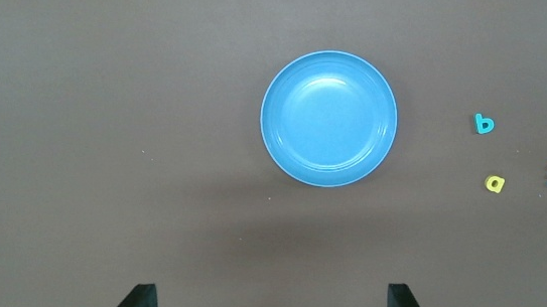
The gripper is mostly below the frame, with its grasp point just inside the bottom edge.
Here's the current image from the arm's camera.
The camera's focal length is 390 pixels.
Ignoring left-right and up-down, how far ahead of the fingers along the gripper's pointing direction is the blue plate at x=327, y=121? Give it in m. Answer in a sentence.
In the gripper's forward direction, the gap from the tips to the blue plate at x=327, y=121 measures 0.422 metres.
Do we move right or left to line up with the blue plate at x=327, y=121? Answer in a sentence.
Aligning the TCP with the blue plate at x=327, y=121 requires a shift to the right.
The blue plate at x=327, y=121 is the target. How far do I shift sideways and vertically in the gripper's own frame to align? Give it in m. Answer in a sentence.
Aligning the claw with the blue plate at x=327, y=121 in the gripper's frame takes 0.053 metres right and 0.061 metres up.
